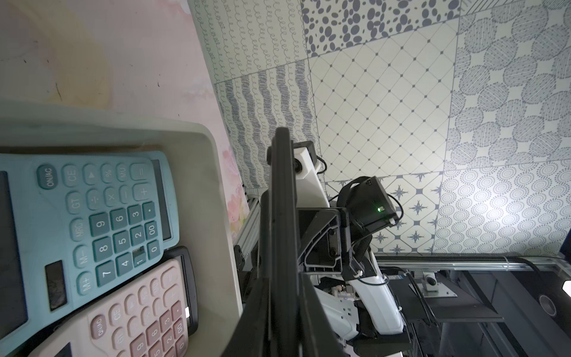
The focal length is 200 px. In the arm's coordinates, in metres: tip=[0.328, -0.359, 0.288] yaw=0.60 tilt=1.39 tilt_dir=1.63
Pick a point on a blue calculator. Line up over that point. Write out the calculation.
Blue calculator: at (90, 216)
Where the gripper would land: (44, 292)
Offset right in the image ≈ 0.005 m
Offset up in the image ≈ 0.056 m
Image right, in the arm's axes = (cos(yaw), sin(yaw)) = (cos(0.60), sin(0.60)) = (0.825, 0.565)
Image up, in the arm's axes = (-sin(yaw), cos(yaw)) = (-0.565, 0.825)
Move = offset right × image right + offset up × image up = 0.005 × (0.825, 0.565) + 0.056 × (-0.565, 0.825) = (-0.028, 0.049) m
Target = tip + move = (0.328, -0.359) + (-0.028, 0.049) = (0.300, -0.310) m
Distance to move = √((-0.028)² + 0.049²) = 0.056 m
Lined up to begin with (within 0.02 m)? 0.056 ≥ 0.02, so no
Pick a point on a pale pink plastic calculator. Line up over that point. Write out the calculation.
Pale pink plastic calculator: at (133, 324)
Where the gripper would land: (44, 292)
Offset right in the image ≈ 0.082 m
Offset up in the image ≈ -0.023 m
Image right, in the arm's axes = (cos(yaw), sin(yaw)) = (cos(0.60), sin(0.60)) = (0.825, 0.565)
Image up, in the arm's axes = (-sin(yaw), cos(yaw)) = (-0.565, 0.825)
Move = offset right × image right + offset up × image up = 0.082 × (0.825, 0.565) + (-0.023) × (-0.565, 0.825) = (0.081, 0.027) m
Target = tip + move = (0.328, -0.359) + (0.081, 0.027) = (0.409, -0.332) m
Distance to move = √(0.081² + 0.027²) = 0.085 m
Lined up to begin with (within 0.02 m)? 0.085 ≥ 0.02, so no
